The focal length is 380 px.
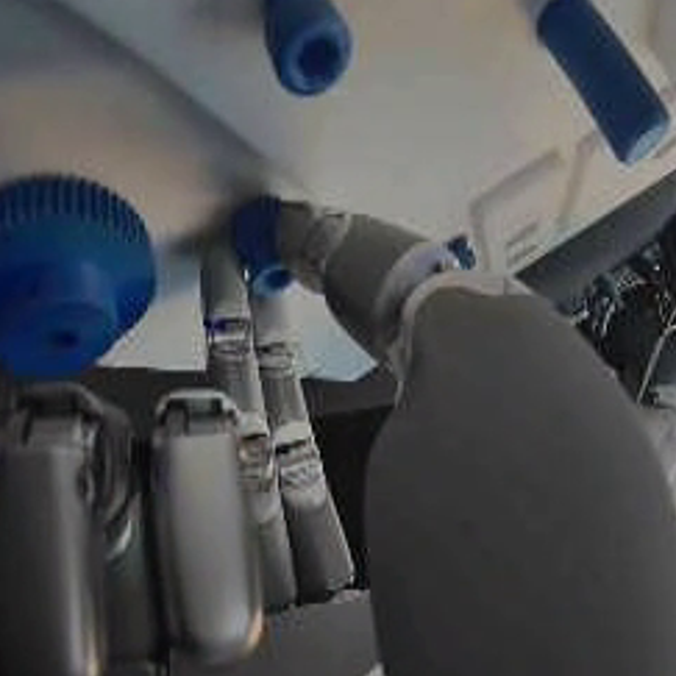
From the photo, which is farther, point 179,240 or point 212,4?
point 179,240

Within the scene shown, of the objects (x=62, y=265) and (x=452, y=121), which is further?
(x=452, y=121)

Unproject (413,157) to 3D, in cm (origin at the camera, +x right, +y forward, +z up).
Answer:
(2.5, 12.1, 5.0)

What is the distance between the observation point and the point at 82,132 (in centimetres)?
7.0

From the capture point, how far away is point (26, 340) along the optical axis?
8.1 cm

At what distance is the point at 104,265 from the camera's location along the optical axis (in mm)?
89

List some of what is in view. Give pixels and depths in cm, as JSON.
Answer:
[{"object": "small blue peg", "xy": [260, 232], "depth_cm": 11.5}, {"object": "blue knurled round knob", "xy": [51, 271], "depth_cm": 7.7}]

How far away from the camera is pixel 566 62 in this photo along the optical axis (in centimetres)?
7.5

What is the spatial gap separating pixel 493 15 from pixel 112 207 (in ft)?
0.34

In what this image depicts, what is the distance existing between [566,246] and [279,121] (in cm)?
32.2

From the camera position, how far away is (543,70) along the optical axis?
101 mm

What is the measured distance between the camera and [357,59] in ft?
0.26

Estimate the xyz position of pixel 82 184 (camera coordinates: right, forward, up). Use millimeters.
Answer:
(-64, 79, 31)

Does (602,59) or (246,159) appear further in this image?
(246,159)

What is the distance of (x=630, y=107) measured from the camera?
0.212 ft

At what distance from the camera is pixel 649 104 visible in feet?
0.20

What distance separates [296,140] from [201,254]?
0.06 metres
